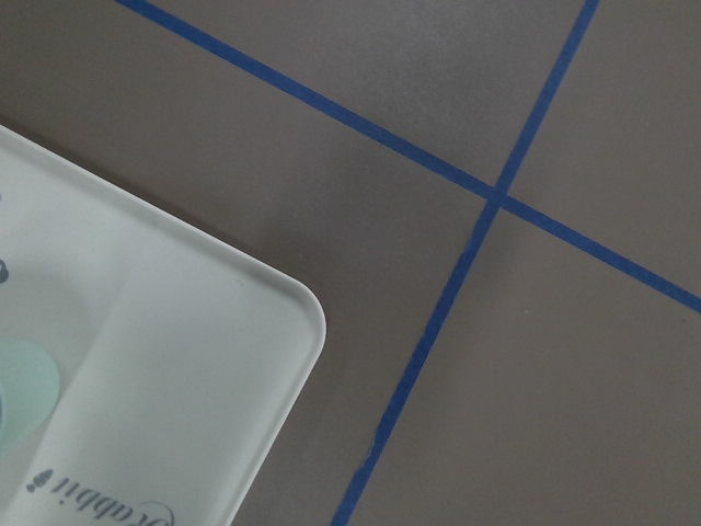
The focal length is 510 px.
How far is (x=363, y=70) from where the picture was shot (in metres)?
0.346

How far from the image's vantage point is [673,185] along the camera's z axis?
36.9 cm

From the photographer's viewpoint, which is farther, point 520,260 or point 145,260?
point 520,260

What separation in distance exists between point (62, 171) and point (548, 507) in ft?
1.264

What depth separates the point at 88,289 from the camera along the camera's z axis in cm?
31.2

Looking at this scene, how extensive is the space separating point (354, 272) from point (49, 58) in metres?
0.238

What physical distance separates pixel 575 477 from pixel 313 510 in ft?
0.590

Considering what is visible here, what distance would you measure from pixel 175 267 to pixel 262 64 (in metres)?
0.146

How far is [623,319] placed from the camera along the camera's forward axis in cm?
35.8

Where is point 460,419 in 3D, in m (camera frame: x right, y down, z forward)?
(0.074, 0.106, 0.339)

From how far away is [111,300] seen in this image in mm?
313

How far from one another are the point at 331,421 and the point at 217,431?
0.072m

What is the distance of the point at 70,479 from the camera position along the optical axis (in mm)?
305

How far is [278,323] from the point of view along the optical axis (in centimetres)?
32.3

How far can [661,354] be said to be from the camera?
36.0 cm

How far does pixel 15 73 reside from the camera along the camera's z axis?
31.8cm

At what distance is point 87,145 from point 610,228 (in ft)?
1.178

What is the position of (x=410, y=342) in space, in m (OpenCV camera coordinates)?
(0.040, 0.054, 0.338)

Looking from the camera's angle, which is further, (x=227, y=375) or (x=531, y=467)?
(x=531, y=467)

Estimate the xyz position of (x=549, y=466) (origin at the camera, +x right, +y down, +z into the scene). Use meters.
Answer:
(0.135, 0.140, 0.345)
